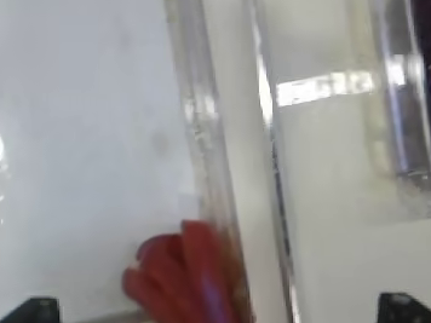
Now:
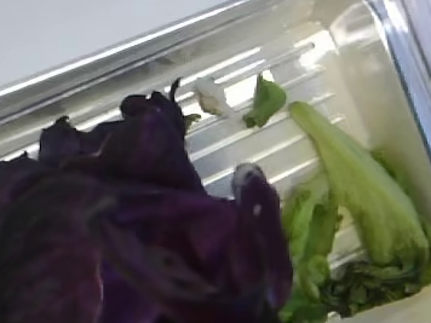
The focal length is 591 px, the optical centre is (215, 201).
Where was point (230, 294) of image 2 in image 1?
moved
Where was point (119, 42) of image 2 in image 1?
out of view
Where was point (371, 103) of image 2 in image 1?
out of view
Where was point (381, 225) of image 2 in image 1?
out of view
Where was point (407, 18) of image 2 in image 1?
out of view
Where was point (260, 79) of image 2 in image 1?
out of view
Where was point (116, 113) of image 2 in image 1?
out of view
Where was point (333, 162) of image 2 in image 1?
out of view
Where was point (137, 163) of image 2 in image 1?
out of view
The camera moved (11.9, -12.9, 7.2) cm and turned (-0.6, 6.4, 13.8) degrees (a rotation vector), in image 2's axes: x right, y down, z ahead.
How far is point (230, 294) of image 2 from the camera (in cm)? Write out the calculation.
In image 1: it moved, so can't triangulate
Depth ≈ 10.5 cm
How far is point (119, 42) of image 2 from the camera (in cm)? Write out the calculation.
In image 1: out of view, so can't triangulate
Depth ≈ 23.2 cm
